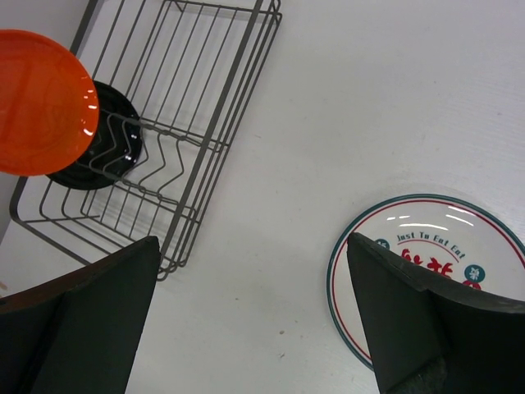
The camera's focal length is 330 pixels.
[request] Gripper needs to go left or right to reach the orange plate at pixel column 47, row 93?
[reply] Left
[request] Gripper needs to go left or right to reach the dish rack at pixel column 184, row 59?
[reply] Left
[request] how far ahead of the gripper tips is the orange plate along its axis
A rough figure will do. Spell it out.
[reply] Twenty-three centimetres
